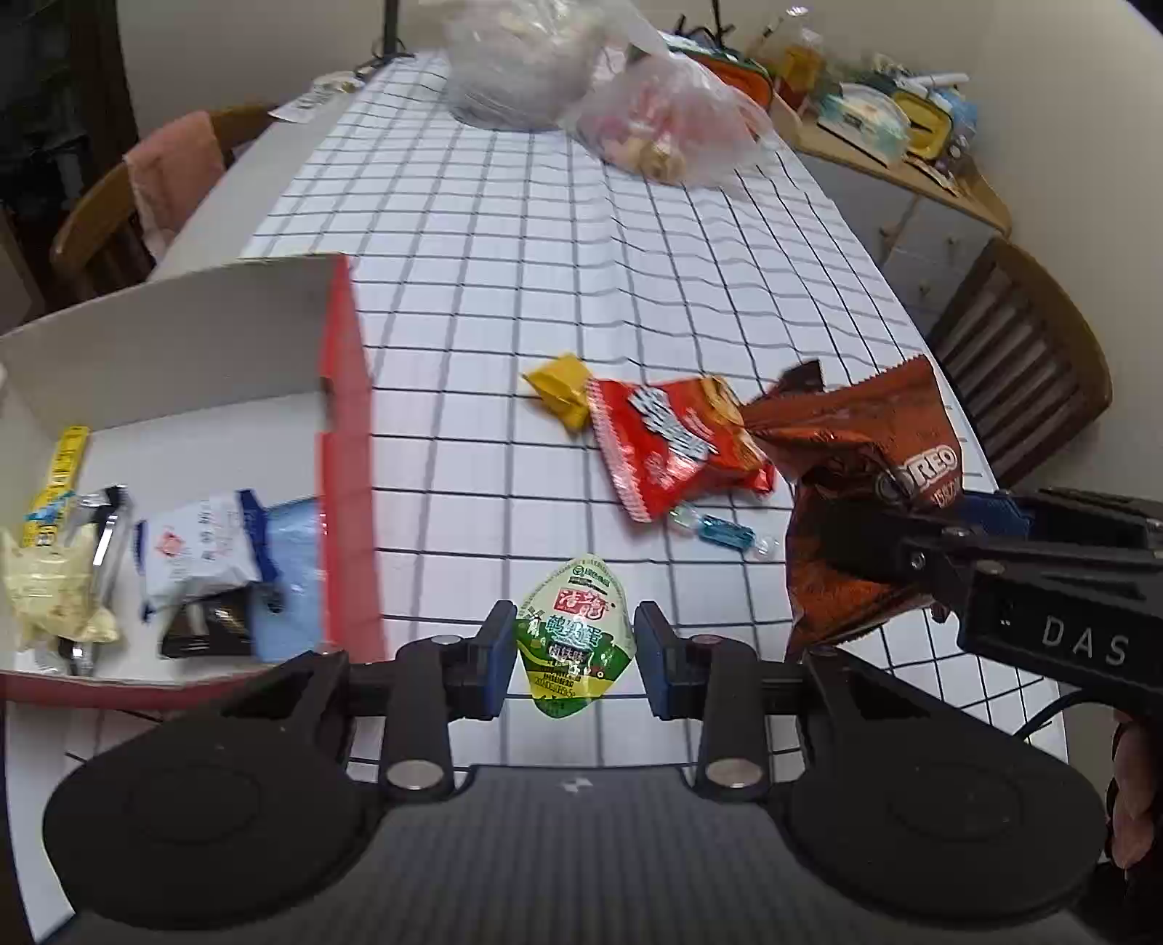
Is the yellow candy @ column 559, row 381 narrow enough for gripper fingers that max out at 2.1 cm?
No.
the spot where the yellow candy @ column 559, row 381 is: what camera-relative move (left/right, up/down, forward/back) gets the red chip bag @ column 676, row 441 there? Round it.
7 cm to the left, 4 cm up and 3 cm forward.
